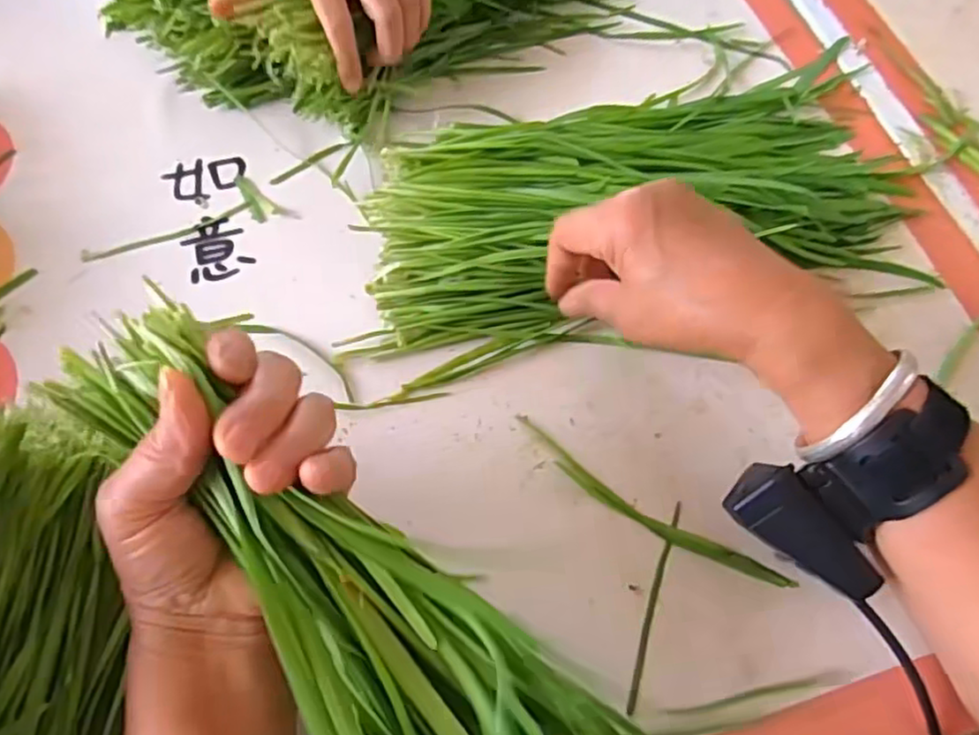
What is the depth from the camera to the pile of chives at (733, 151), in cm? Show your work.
Edges: (367, 290), (903, 169)
Physical size parallel to the image plane ≈ 34.5 cm
Size in the image = √((903 - 367)² + (290 - 169)²) = 549 px
Focal length ≈ 660 px
Distance from the camera = focal length × physical size / size in the image = 660 × 34.5 / 549 = 41.5 cm
